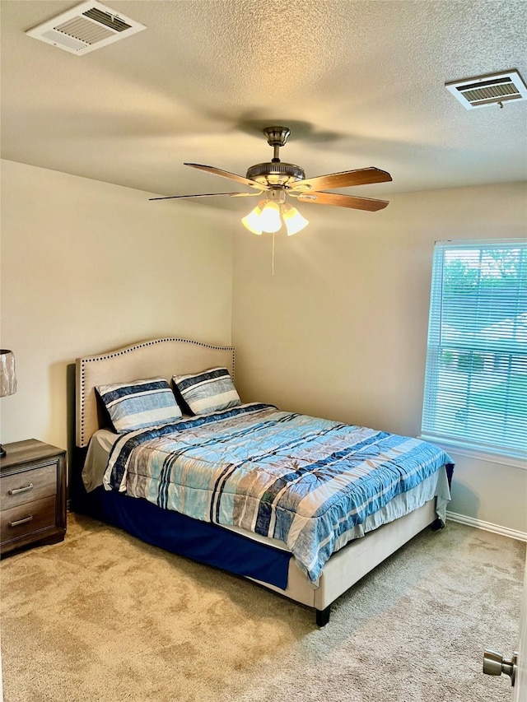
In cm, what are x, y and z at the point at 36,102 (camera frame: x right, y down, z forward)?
(-102, -112, 234)

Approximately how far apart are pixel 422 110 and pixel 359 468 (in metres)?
1.93

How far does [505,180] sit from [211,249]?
8.53ft

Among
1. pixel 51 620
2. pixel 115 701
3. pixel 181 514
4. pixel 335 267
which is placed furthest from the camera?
pixel 335 267

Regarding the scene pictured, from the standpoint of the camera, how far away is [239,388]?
5.25 m

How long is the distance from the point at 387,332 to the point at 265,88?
8.29 ft

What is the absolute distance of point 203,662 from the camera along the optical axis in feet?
7.61

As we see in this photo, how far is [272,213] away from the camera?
273 cm

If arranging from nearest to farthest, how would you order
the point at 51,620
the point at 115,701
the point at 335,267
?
1. the point at 115,701
2. the point at 51,620
3. the point at 335,267

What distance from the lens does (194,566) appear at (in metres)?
3.14

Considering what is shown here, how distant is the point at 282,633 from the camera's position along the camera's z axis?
2535 mm

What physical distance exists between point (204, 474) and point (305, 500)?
2.28 feet

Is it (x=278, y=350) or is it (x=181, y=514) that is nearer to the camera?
(x=181, y=514)

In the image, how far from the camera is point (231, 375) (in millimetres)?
5172

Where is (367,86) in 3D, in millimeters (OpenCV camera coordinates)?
(415, -1053, 2070)

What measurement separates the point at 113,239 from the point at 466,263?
8.91 feet

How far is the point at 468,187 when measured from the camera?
379 centimetres

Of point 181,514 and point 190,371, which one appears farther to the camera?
point 190,371

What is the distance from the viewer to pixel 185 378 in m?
4.45

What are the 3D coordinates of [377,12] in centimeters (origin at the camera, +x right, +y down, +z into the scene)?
(34, -101, 155)

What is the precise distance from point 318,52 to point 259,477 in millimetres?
2080

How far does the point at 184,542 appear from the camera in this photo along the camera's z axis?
314 cm

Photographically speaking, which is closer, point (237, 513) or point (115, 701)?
point (115, 701)
